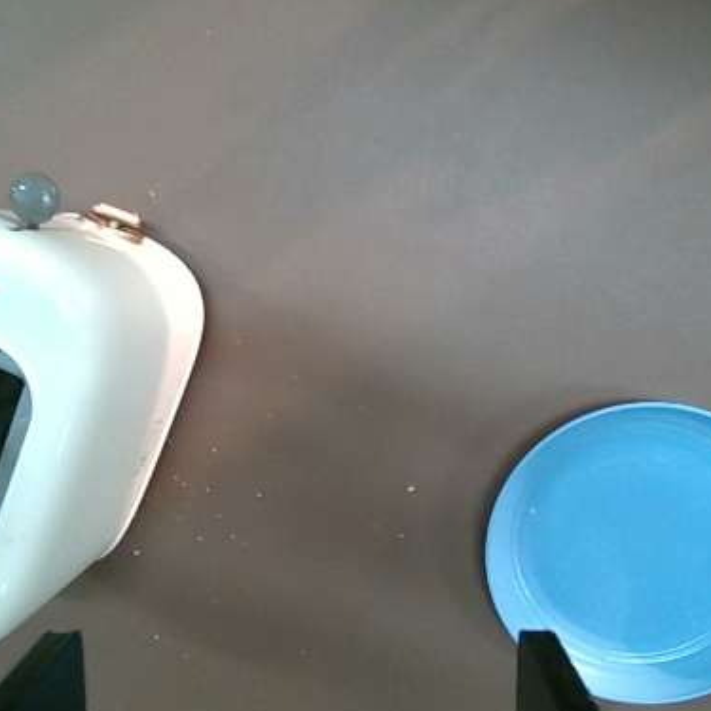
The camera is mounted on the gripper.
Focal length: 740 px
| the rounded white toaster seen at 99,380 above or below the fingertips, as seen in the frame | above |
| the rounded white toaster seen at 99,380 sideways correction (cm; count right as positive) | -10.9 |
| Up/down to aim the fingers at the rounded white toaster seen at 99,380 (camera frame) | up |
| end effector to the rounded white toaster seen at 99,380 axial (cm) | 18.7 |
